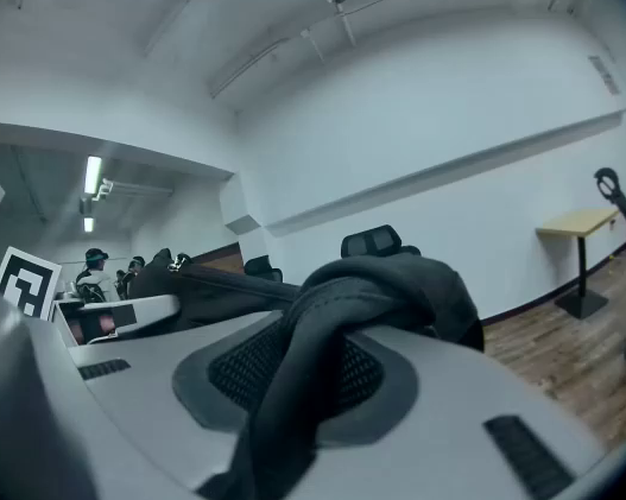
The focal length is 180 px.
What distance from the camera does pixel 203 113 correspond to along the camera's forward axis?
1.368 m

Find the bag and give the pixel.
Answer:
[332,331]

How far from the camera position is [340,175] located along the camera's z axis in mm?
1436

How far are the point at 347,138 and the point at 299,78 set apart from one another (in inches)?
38.50

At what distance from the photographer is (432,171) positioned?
4.120ft

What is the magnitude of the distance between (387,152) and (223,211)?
1.746 m

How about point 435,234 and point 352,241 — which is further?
point 435,234

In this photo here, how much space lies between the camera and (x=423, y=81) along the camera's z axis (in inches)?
39.73

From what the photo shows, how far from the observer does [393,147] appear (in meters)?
1.233

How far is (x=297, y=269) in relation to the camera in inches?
74.03

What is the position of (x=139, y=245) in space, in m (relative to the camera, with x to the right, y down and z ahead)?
(-4.830, 0.004, 3.738)

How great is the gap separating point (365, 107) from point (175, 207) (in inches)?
133.76

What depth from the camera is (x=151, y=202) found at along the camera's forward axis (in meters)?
3.175

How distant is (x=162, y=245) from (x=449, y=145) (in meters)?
4.776

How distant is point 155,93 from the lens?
2.873ft

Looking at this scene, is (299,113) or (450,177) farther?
(299,113)

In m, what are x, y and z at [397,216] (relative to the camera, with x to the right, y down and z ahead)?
(0.718, -0.269, 1.434)

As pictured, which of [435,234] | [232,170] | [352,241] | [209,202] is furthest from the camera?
[209,202]
